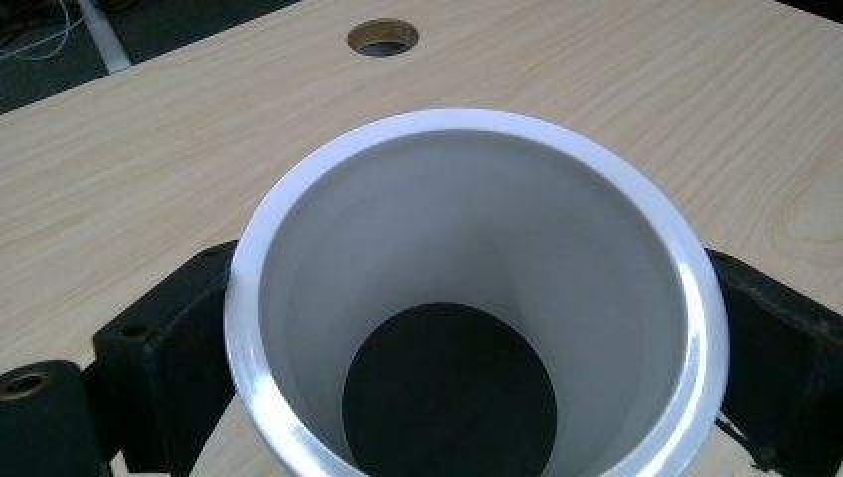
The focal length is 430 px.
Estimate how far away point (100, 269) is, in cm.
18.8
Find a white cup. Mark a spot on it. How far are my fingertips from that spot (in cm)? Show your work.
Where the fingertips would meet: at (460, 263), depth ≈ 11.2 cm
White cup: at (458, 205), depth ≈ 10.1 cm
Ahead = object depth − fingertip depth = 10.1 − 11.2 = -1.1 cm
Right of the fingertips ≈ -0.2 cm
Down from the fingertips ≈ -1.4 cm
Total distance = √(ahead² + right² + down²) = √((-1.1)² + (-0.2)² + (-1.4)²) = 1.8 cm
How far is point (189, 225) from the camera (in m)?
0.202
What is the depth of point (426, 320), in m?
0.134
